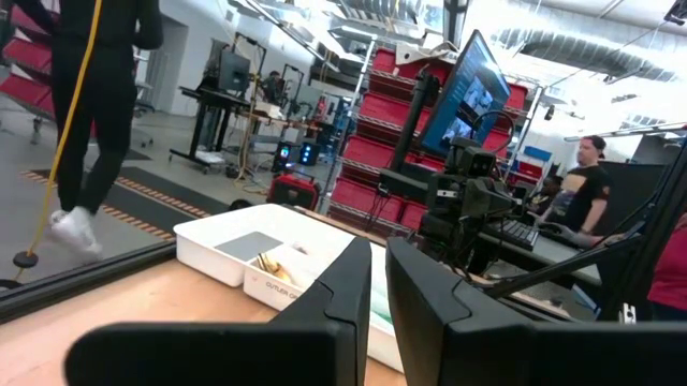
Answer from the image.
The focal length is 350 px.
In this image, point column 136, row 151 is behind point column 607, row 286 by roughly 12 feet.
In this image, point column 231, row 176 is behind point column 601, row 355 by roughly 15 feet.
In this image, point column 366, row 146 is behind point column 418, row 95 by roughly 5 feet.
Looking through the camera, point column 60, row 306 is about 1 foot away.
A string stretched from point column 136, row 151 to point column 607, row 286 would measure 16 feet.
